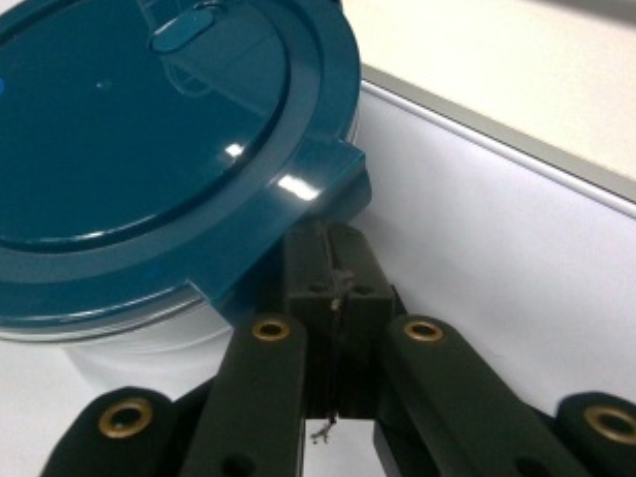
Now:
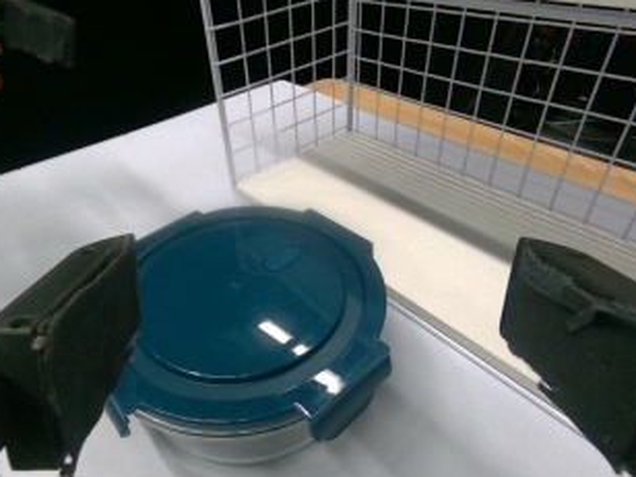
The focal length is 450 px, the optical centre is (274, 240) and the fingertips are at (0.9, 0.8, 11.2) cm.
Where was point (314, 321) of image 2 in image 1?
[237, 117]
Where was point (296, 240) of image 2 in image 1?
out of view
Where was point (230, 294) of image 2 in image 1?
[95, 100]
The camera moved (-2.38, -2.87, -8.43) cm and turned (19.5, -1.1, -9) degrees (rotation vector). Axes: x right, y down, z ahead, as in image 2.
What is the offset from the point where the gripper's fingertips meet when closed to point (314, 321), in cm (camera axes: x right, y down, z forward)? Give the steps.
In image 1: (237, 117)
Lens distortion: small
With the camera's turn undone = (237, 117) rotated by (-19.5, 1.1, 9) degrees = (254, 269)
Parallax in x = 254 - 314 = -60 px
Pixels from centre = 254 - 274 = -20 px
Depth = (focal length × move right - pixels from centre × move ahead) / parallax = (450 × (-2.38) - (-20) × (-8.43)) / (-60) = (-1071 - 168.6) / (-60) = -1239.6 / (-60) = 20.7 cm
Right of the camera = (x - centre x) × depth / focal length = (314 - 274) × 20.7 / 450 = 1.8 cm
Down from the camera = (y - centre y) × depth / focal length = (321 - 240) × 20.7 / 450 = 3.7 cm
From the fingertips = (right, down, depth) - fingertips = (1.8, 3.7, 20.7) - (0.9, 0.8, 11.2) = (0.9, 2.9, 9.5) cm
Between the fingers? no
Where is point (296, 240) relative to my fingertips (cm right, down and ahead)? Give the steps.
In image 1: out of view, so can't triangulate
Estimated depth ≈ 25.4 cm
Right of the camera = (x - centre x) × depth / focal length = (296 - 274) × 25.4 / 450 = 1.2 cm
Down from the camera = (y - centre y) × depth / focal length = (240 - 240) × 25.4 / 450 = 0.0 cm
From the fingertips = (right, down, depth) - fingertips = (1.2, 0.0, 25.4) - (0.9, 0.8, 11.2) = (0.3, -0.8, 14.2) cm
Between the fingers? no
